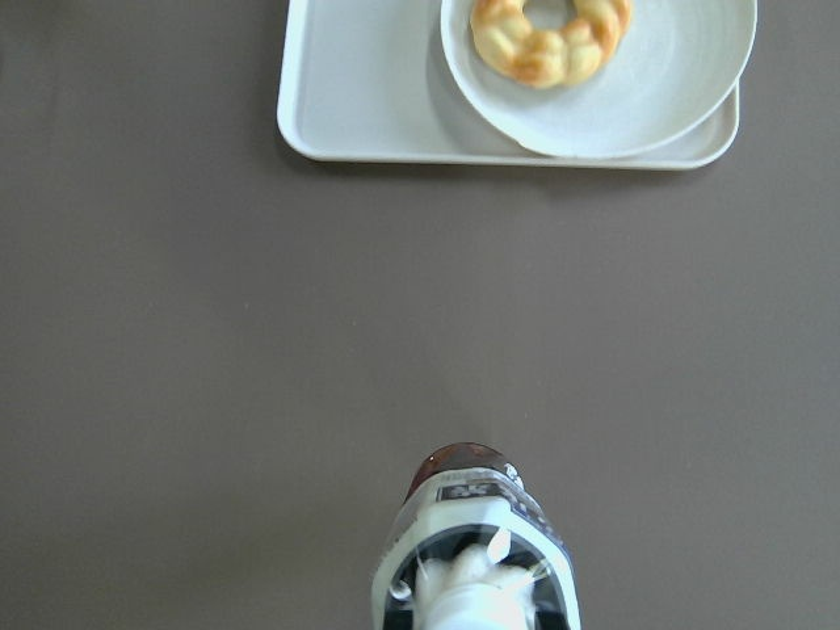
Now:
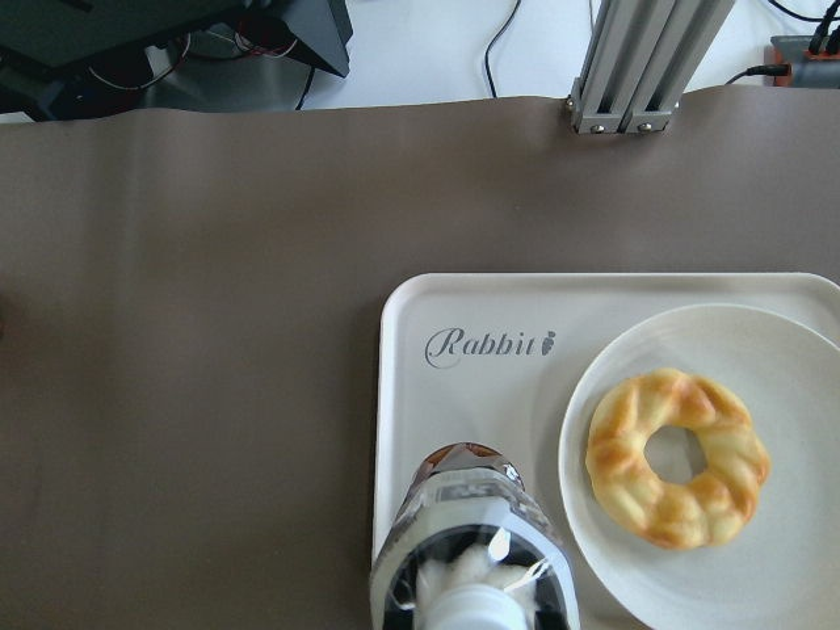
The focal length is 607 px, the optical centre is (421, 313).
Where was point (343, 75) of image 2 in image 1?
out of view
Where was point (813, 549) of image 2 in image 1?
[672, 93]
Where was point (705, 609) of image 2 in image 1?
[566, 143]
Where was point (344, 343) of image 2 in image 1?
out of view
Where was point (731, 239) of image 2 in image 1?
out of view
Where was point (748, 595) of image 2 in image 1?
[608, 133]
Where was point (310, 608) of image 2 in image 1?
[213, 156]
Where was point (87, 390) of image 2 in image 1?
out of view
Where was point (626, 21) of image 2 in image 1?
out of view
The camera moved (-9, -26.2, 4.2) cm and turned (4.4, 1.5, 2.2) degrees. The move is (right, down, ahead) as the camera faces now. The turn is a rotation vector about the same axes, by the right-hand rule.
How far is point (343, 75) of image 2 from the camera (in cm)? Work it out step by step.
Match in image 1: out of view, so can't triangulate
Depth ≈ 58.0 cm
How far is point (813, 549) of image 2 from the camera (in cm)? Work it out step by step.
Match in image 1: (672, 93)
Lens distortion: small
Corrected for the turn = (672, 93) rotated by (-4.4, -1.5, -2.2) degrees = (640, 138)
Parallax in y = 138 - 549 = -411 px
Pixels from centre = 138 - 313 = -175 px
Depth = (focal length × move down - pixels from centre × move ahead) / parallax = (607 × (-26.2) - (-175) × 4.2) / (-411) = (-15903.4 - (-735)) / (-411) = -15168.4 / (-411) = 36.9 cm
